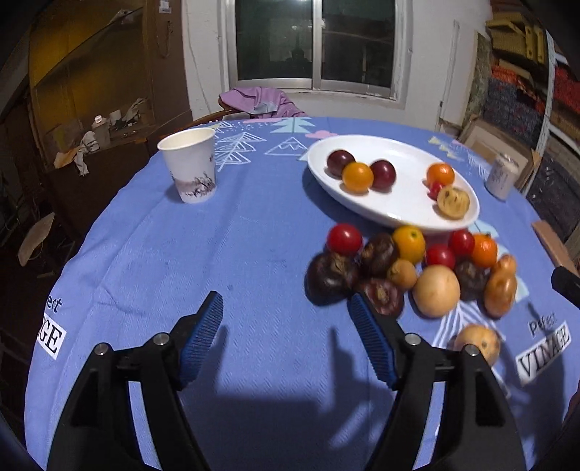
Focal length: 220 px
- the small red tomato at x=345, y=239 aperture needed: 3.1 centimetres
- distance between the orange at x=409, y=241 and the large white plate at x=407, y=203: 10.8 centimetres
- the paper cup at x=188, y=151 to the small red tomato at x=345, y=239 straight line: 18.7 centimetres
